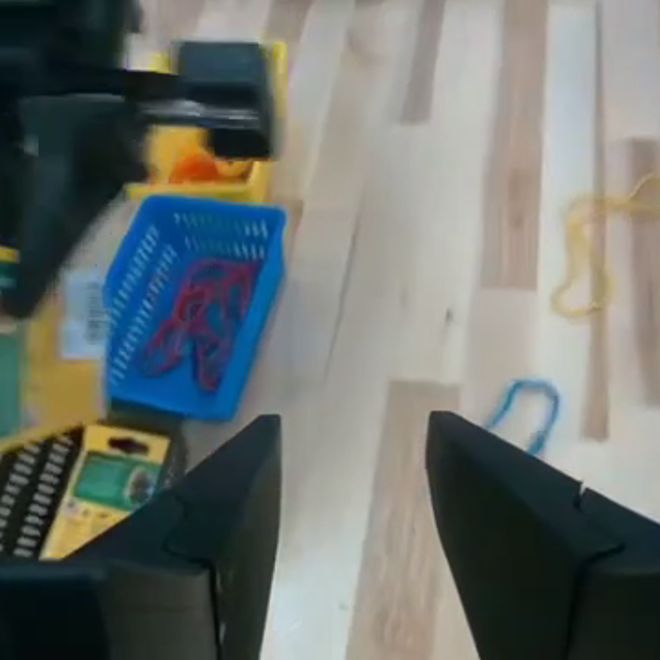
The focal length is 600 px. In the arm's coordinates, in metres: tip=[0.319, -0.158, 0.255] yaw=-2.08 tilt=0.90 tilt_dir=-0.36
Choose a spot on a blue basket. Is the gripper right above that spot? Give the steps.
Blue basket: at (184, 310)
Spot straight below the gripper: (414, 607)
Offset right in the image: about -0.153 m
Offset up in the image: about 0.206 m
Image right, in the arm's axes = (cos(yaw), sin(yaw)) = (cos(-2.08), sin(-2.08)) = (-0.487, -0.873)
Image up, in the arm's axes = (-sin(yaw), cos(yaw)) = (0.873, -0.487)
Move = offset right * image right + offset up * image up = -0.153 * (-0.487, -0.873) + 0.206 * (0.873, -0.487) = (0.254, 0.033) m
New position = tip + move = (0.319, -0.158) + (0.254, 0.033) = (0.573, -0.125) m
Distance to move = sqrt(0.254^2 + 0.033^2) = 0.256 m
Lined up (within 0.02 m)? 0.256 >= 0.02, so no
